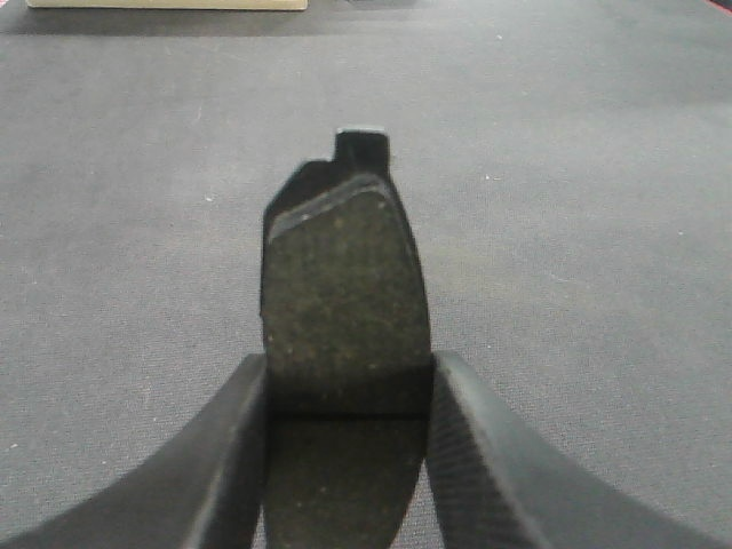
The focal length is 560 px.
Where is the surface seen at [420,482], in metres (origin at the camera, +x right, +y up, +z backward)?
(0.039, -0.128, -0.319)

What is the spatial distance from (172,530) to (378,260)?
6.2 centimetres

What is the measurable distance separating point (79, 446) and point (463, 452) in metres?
0.313

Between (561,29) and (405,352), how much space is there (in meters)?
0.962

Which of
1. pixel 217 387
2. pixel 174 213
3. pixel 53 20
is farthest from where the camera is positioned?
pixel 53 20

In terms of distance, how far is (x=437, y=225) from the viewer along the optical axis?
51.0 cm

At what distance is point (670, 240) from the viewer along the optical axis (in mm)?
505

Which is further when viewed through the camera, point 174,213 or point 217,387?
point 174,213

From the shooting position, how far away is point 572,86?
757 millimetres

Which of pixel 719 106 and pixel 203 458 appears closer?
pixel 203 458

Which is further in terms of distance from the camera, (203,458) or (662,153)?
(662,153)

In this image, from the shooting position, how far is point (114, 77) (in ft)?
2.397

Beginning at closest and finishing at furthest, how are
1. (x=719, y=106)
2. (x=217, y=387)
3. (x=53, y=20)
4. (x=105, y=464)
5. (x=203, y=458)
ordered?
(x=203, y=458) → (x=105, y=464) → (x=217, y=387) → (x=719, y=106) → (x=53, y=20)

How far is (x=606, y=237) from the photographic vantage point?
0.505 meters

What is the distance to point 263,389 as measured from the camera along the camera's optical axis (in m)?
0.111

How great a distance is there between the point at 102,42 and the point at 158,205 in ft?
1.417

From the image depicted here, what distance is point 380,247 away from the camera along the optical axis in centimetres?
11.3

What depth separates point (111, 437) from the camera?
0.342m

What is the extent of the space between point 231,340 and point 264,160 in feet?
0.794

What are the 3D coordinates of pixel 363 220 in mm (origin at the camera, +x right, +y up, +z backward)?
(2, 6, -111)

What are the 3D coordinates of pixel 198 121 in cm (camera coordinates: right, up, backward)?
(-17.3, 14.8, -64.7)

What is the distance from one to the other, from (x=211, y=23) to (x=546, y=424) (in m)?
0.793

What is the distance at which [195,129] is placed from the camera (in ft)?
2.076
